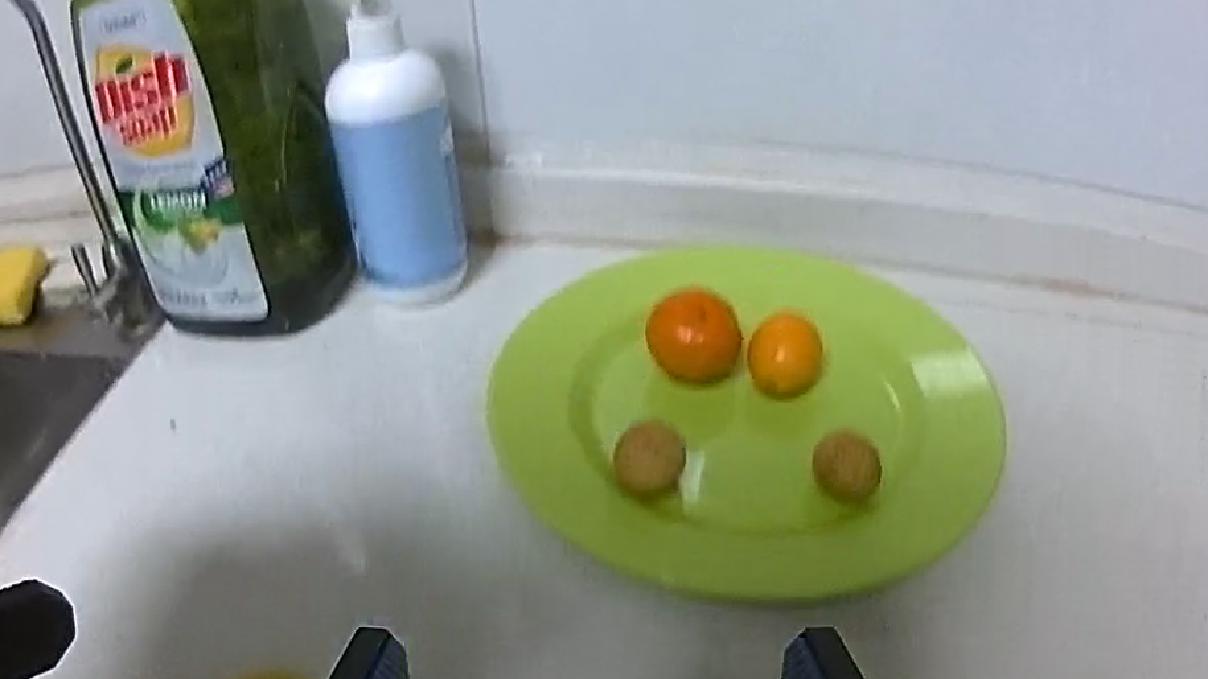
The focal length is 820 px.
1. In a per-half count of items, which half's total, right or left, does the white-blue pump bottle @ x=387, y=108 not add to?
Right.
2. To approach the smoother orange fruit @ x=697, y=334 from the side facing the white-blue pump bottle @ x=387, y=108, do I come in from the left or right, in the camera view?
Left.
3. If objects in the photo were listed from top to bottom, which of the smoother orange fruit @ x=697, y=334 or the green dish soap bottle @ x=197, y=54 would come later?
The smoother orange fruit.
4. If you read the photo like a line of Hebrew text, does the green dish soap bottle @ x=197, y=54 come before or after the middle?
After.
